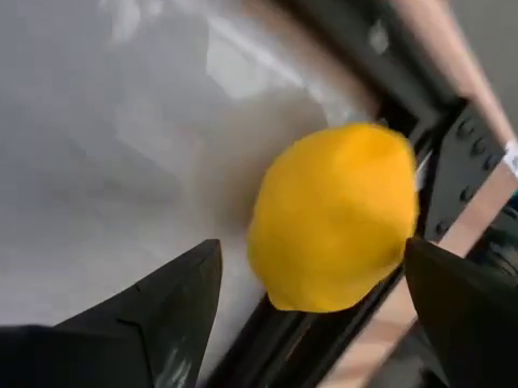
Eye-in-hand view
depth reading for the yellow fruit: 10 cm
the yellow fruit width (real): 5 cm
